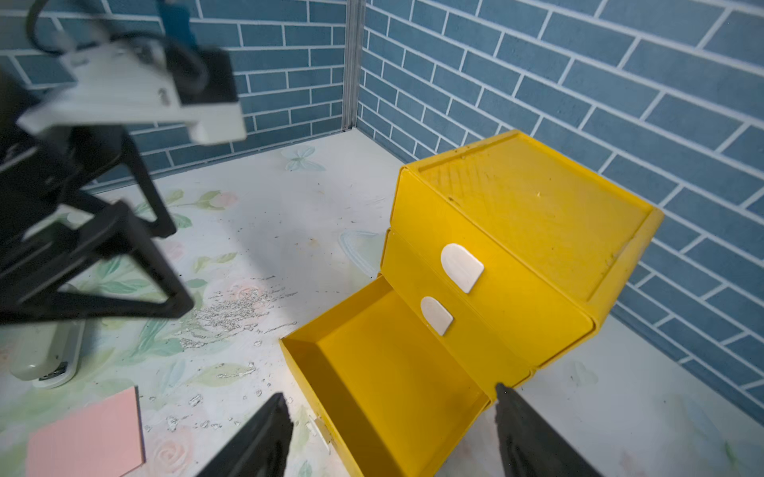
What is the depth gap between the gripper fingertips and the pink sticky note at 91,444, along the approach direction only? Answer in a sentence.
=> Along where the gripper points, the separation between its tips and the pink sticky note at 91,444 is 8.6 centimetres.
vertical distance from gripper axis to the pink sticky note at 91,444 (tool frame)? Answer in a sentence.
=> In the eye-in-hand camera, the up/down gap between the gripper's aim and the pink sticky note at 91,444 is 18.3 centimetres down.
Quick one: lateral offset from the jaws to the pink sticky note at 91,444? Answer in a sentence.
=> Measured sideways from the fingers, the position of the pink sticky note at 91,444 is 28.4 centimetres to the left.
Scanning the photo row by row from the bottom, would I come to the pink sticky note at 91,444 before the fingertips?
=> Yes.
